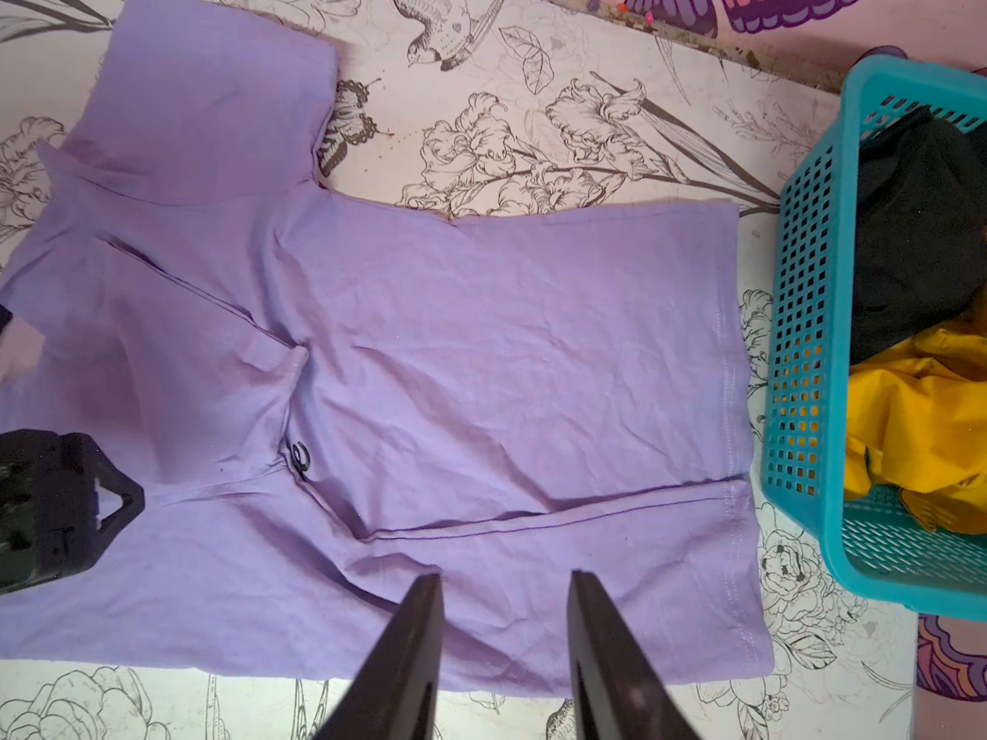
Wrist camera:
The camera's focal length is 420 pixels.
Prompt: Alignment to the black t-shirt near (916, 243), two components please: lateral and vertical.
Response: 29.3 cm right; 2.6 cm up.

Prompt: Is the teal lattice basket near (809, 321) right of the gripper or left of it?
Response: Right.

Prompt: how far in front of the tool tip is the black t-shirt near (916, 243), along the approach
Response: 24.3 cm.

Prompt: In gripper-forward terms, how far away is the mustard-yellow t-shirt near (982, 411) from the tips?
Response: 17.4 cm.

Prompt: How far is it, along the gripper's heading, from the fingertips to the teal lattice basket near (809, 321)?
Response: 24.2 cm.

Prompt: What's the left-right separation from the fingertips to the mustard-yellow t-shirt near (982, 411)?
Response: 31.5 cm right.

